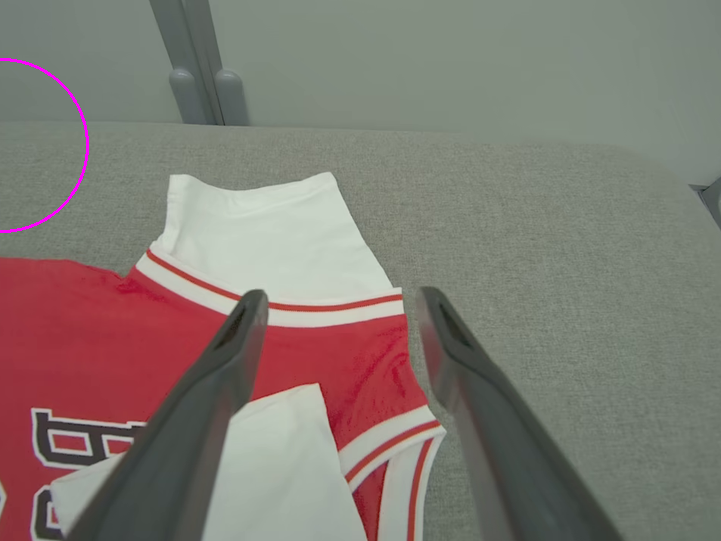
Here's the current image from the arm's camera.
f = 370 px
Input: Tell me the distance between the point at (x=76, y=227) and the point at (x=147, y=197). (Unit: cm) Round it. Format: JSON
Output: {"estimate_cm": 5}
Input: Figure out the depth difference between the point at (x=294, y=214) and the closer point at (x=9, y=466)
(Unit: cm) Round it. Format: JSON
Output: {"estimate_cm": 10}
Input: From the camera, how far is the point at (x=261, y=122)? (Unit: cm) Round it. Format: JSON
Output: {"estimate_cm": 61}
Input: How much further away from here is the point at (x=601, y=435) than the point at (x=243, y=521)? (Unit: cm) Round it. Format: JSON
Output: {"estimate_cm": 6}
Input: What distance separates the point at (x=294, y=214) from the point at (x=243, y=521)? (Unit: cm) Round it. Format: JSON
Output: {"estimate_cm": 18}
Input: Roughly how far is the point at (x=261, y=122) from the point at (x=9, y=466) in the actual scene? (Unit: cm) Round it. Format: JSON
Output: {"estimate_cm": 57}
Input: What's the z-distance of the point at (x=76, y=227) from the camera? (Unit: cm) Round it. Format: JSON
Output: {"estimate_cm": 23}
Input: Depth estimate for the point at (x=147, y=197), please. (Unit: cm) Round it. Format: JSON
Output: {"estimate_cm": 25}
